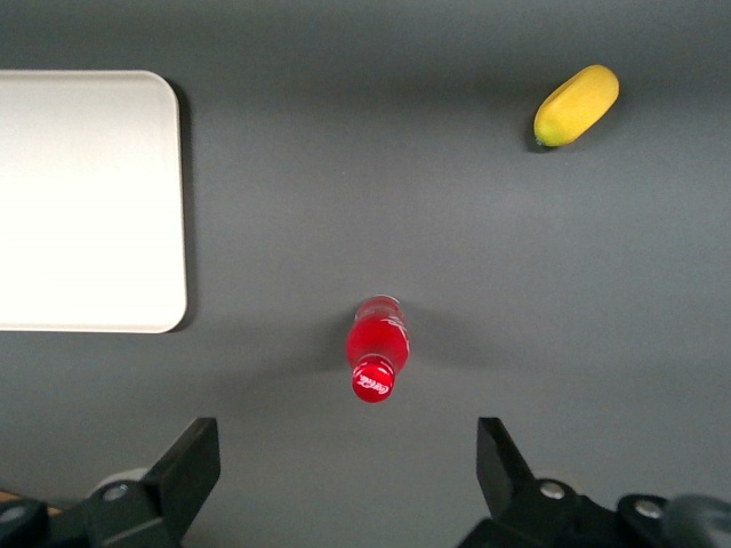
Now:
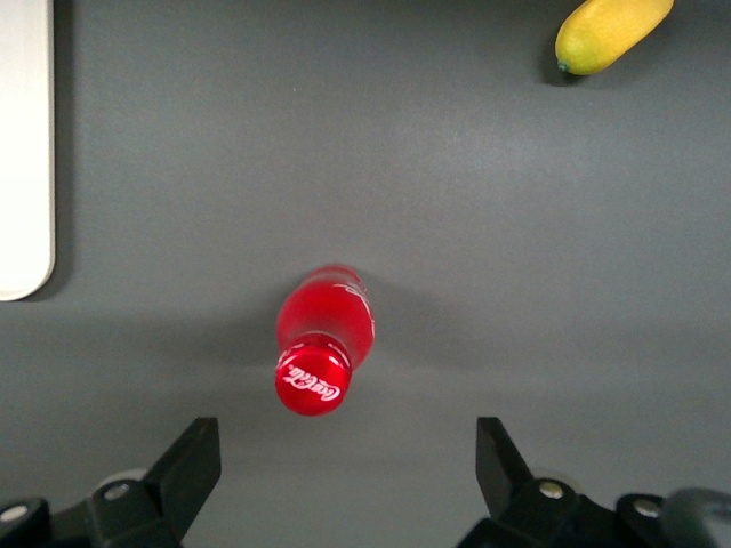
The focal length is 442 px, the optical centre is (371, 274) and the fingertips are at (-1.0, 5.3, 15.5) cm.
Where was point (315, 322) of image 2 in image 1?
[371, 347]
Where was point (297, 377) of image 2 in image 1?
[364, 381]
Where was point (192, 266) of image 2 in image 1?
[279, 302]
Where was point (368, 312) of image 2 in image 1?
[404, 336]
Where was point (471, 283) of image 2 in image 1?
[481, 304]
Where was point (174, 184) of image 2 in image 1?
[262, 244]
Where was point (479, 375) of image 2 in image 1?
[491, 371]
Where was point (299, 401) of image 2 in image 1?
[366, 394]
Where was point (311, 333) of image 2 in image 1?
[370, 355]
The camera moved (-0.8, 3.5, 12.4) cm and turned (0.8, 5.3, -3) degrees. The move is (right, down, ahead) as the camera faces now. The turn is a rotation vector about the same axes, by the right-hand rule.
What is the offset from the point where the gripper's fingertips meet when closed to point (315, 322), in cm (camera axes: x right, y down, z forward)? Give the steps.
In image 1: (371, 347)
Lens distortion: small
Corrected for the turn = (371, 347) rotated by (-0.8, -5.3, 3) degrees = (326, 353)
Disparity in y = 353 − 322 = 31 px
Pixels from centre = 353 − 274 = 79 px
Depth = (focal length × move down − pixels from centre × move ahead) / disparity = (442 × 3.5 − 79 × 12.4) / 31 = (1547 − 979.6) / 31 = 567.4 / 31 = 18.3 cm
Right of the camera = (x − centre x) × depth / focal length = (315 − 371) × 18.3 / 442 = -2.3 cm
Down from the camera = (y − centre y) × depth / focal length = (322 − 274) × 18.3 / 442 = 2.0 cm
Offset = (right, down, depth) − fingertips = (-2.3, 2.0, 18.3) − (-1.0, 5.3, 15.5) = (-1.3, -3.3, 2.8) cm
Between the fingers? no
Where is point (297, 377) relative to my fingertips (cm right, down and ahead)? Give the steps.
In image 1: (364, 381)
Lens distortion: small
Corrected for the turn = (364, 381) rotated by (-0.8, -5.3, 3) degrees = (317, 387)
Disparity in x = 317 − 297 = 20 px
Pixels from centre = 317 − 371 = -54 px
Depth = (focal length × move right − pixels from centre × move ahead) / disparity = (442 × (-0.8) − (-54) × 12.4) / 20 = (-353.6 − (-669.6)) / 20 = 316 / 20 = 15.8 cm
Right of the camera = (x − centre x) × depth / focal length = (297 − 371) × 15.8 / 442 = -2.6 cm
Down from the camera = (y − centre y) × depth / focal length = (377 − 274) × 15.8 / 442 = 3.7 cm
Offset = (right, down, depth) − fingertips = (-2.6, 3.7, 15.8) − (-1.0, 5.3, 15.5) = (-1.6, -1.6, 0.3) cm
Between the fingers? maybe
